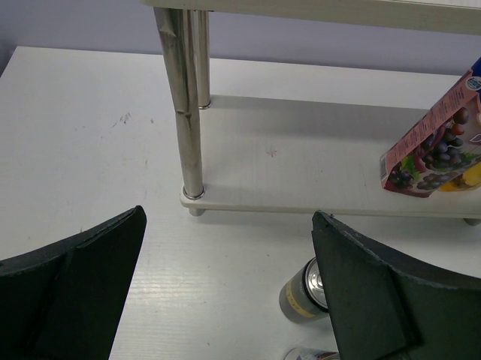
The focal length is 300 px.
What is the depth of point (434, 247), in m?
0.461
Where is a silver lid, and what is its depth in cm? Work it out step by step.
Location: (313, 277)
Edge pixels: (309, 263), (319, 304)
Span in pixels = √((319 − 309)² + (304 − 263)²) = 42 px
Physical span ≈ 3.8 cm
Distance from the camera = focal length × physical span ÷ span in pixels = 300 × 3.8 ÷ 42 = 27.1 cm
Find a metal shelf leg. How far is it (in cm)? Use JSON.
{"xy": [174, 22], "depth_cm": 17.8}
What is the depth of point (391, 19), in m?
0.166
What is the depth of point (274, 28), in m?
0.562
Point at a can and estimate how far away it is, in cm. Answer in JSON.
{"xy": [303, 303], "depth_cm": 30.0}
